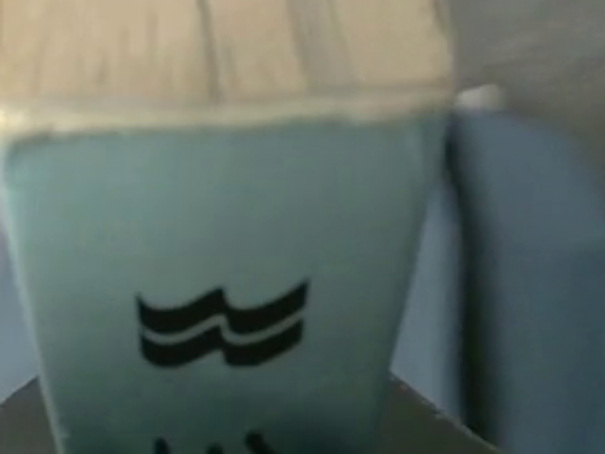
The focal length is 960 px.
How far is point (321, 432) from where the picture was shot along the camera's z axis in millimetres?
68

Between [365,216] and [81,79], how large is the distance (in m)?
0.017

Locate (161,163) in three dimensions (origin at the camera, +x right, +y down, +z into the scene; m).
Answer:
(-0.007, -0.003, 0.050)

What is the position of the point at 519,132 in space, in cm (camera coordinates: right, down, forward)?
(8.7, -3.9, 39.7)

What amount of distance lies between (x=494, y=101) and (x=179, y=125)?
1.459 feet

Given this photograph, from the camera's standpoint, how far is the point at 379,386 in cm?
6.5

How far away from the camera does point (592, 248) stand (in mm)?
339

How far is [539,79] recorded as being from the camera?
0.465 meters

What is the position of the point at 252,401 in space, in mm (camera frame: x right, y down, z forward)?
(-3, 12, 65)

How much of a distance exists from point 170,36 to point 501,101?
1.444 ft

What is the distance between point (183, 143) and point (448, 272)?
26.8cm

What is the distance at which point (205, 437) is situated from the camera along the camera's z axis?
6.7 centimetres

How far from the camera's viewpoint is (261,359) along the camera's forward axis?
62 millimetres

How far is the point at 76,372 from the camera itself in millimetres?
61

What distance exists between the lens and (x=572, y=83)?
44.9cm

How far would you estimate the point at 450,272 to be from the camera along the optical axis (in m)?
0.312
